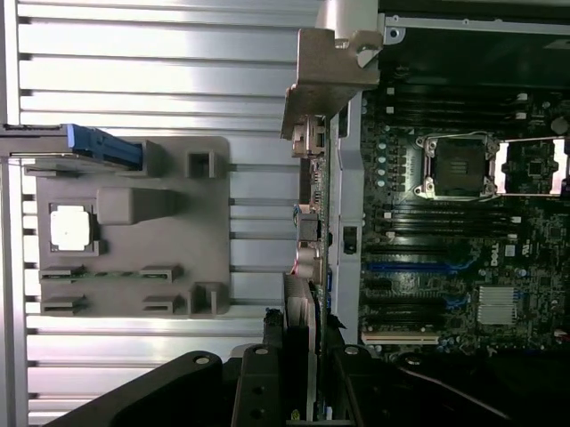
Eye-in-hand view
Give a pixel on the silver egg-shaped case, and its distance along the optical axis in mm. I don't see a silver egg-shaped case.
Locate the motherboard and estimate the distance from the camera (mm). 445,241, 402 mm
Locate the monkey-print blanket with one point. No monkey-print blanket in view, so I can't say.
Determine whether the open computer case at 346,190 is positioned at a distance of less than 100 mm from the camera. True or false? False
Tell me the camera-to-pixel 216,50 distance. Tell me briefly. About 400 mm from the camera.
